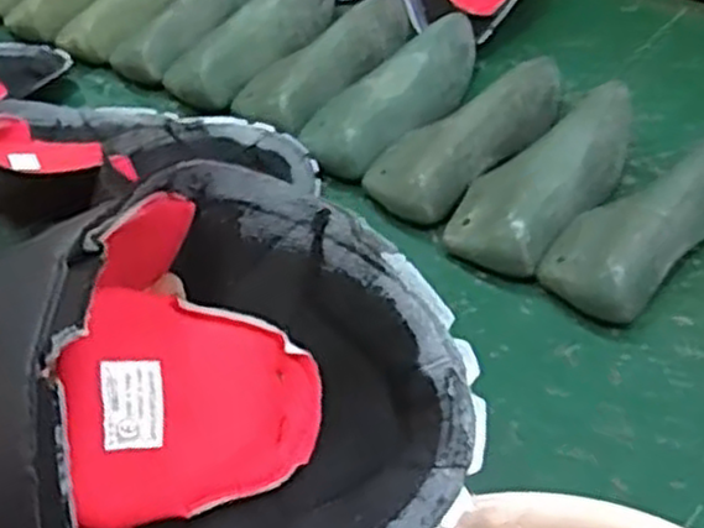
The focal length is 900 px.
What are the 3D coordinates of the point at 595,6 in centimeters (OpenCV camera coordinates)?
(29.8, -31.5, 111.9)

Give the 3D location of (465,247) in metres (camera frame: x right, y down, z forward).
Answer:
(0.103, -0.014, 0.821)

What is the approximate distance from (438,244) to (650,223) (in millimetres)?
193

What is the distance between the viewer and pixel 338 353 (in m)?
0.410

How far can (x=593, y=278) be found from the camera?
748mm

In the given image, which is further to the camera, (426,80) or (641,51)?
(641,51)

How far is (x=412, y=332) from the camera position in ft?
1.375

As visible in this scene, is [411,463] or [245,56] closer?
[411,463]

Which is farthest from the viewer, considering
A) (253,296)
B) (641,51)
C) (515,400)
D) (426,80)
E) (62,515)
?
(641,51)

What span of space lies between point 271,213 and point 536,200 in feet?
1.499

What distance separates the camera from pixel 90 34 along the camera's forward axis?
1095 millimetres

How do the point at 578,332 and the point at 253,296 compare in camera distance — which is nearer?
the point at 253,296

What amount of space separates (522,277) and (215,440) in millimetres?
481

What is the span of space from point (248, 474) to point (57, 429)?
0.111 meters

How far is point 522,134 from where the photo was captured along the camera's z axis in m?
0.904

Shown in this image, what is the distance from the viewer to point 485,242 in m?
0.804

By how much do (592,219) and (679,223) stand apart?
0.257 feet

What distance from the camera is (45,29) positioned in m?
1.146

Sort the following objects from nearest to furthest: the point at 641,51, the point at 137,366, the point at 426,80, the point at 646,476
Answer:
the point at 137,366 → the point at 646,476 → the point at 426,80 → the point at 641,51

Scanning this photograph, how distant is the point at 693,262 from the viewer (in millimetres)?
810

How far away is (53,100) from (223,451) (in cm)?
74.9

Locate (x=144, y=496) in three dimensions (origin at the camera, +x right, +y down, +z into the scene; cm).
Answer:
(-8.0, 9.0, 34.2)

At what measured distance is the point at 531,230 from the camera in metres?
0.789
